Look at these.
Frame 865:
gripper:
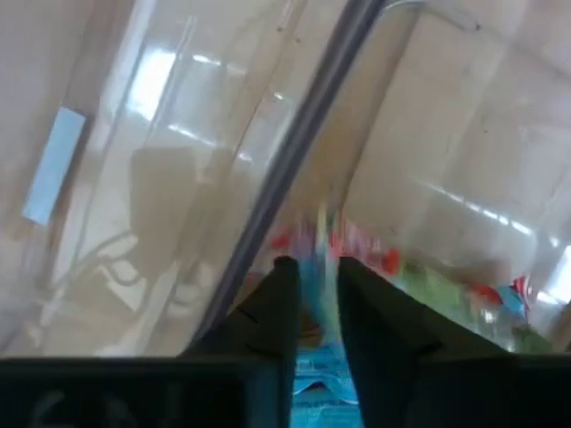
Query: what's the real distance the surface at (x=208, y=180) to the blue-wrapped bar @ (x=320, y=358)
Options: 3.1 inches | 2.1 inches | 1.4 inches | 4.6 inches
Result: 3.1 inches
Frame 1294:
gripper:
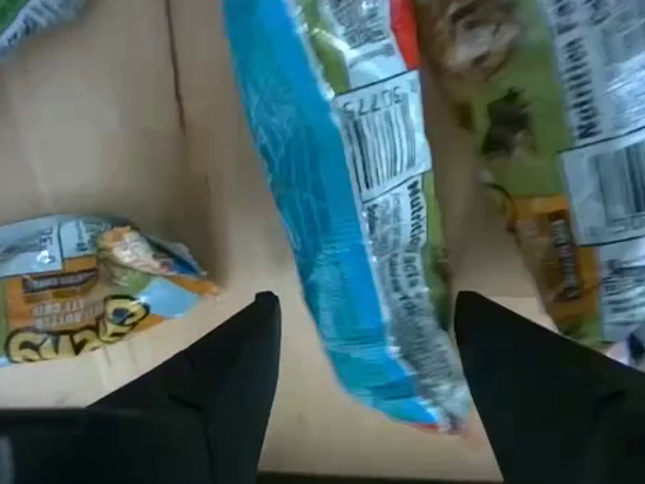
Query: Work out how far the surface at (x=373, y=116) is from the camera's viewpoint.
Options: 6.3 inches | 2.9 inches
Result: 2.9 inches
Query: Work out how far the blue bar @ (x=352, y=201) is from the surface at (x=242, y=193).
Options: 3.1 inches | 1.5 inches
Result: 1.5 inches
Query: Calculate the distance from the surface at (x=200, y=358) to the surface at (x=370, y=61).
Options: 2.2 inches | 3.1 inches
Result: 2.2 inches
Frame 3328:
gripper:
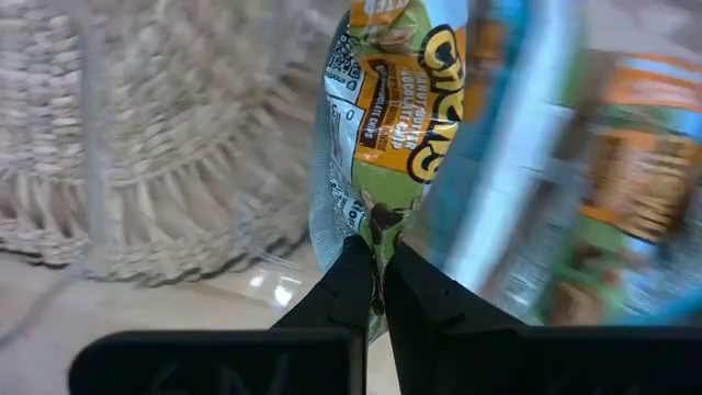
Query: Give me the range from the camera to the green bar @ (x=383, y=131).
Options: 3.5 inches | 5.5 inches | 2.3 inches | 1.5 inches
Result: 3.5 inches
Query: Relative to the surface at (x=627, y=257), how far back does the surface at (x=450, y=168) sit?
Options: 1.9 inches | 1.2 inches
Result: 1.2 inches
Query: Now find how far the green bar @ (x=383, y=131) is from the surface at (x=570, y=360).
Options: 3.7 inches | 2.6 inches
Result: 2.6 inches
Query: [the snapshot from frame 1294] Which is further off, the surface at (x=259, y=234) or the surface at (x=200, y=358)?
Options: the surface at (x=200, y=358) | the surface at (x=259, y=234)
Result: the surface at (x=259, y=234)
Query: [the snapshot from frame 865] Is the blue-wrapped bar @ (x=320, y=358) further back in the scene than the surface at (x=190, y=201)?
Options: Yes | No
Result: No
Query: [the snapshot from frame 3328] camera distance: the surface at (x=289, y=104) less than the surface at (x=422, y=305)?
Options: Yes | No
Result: No
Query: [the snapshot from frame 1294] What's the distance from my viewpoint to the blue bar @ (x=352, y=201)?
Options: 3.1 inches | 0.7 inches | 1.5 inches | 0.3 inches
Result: 3.1 inches
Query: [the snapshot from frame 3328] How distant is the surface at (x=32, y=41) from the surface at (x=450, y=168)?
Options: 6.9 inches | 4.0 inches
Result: 6.9 inches
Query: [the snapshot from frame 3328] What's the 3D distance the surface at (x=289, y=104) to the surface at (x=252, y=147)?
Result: 1.0 inches
